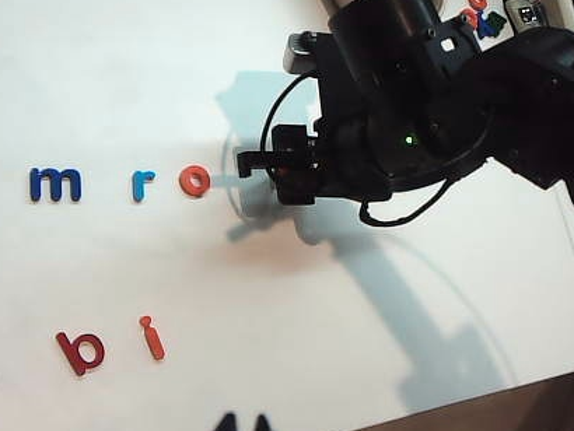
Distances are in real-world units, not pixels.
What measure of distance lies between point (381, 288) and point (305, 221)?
9.1cm

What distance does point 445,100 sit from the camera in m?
0.323

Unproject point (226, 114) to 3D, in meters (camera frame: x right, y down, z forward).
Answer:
(-0.052, -0.087, 0.543)

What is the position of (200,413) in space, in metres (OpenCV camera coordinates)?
(-0.061, 0.141, 0.463)

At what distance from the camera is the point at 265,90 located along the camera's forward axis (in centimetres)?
56.8

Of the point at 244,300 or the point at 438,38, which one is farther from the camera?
the point at 244,300

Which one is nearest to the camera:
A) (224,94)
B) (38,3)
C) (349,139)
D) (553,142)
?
(553,142)

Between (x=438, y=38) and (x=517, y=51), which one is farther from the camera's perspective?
(x=438, y=38)

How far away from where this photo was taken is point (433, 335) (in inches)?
22.48

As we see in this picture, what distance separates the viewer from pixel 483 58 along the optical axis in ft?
1.021

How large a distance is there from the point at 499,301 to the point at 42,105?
0.443 metres

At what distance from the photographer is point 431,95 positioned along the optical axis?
1.103 feet

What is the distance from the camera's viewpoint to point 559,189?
2.311 ft

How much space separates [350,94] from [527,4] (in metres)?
0.447

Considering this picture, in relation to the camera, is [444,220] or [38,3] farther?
[444,220]

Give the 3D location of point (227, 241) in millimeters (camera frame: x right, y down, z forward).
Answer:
(-47, 21, 509)

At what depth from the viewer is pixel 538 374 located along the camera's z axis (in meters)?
0.611

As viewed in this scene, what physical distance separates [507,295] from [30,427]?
0.435m

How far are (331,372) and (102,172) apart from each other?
0.780 ft

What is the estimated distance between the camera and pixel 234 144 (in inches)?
21.17

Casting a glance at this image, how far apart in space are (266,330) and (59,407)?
0.511ft

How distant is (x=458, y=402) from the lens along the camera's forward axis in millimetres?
563

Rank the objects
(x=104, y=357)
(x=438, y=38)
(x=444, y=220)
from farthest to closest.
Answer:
(x=444, y=220) → (x=104, y=357) → (x=438, y=38)
